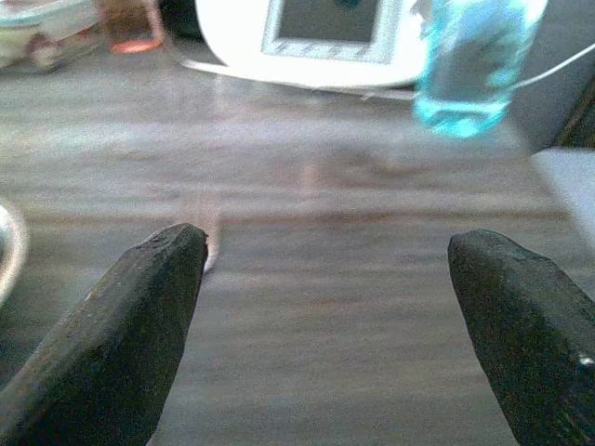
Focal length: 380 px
How far is point x=542, y=406 from where the picture was taken, in cm? Leave out the unit.
6.3

How far is point x=260, y=262 from where the picture was taken, in cm? Leave out the unit.
17.6

How far is point x=510, y=384 from where the picture was taken, in cm? Leave out the unit.
7.1

How far is point x=461, y=298 from where the picture was taken, in cm? Leave out the unit.
9.4

How far is point x=437, y=53 from where the picture was taken, in cm? Leave out the unit.
25.9

How far is point x=490, y=28 from where the picture was taken, in cm? Leave out the unit.
23.8

Find the distance between point x=434, y=216 and the camera. Use cm. Leave out the unit.
20.0

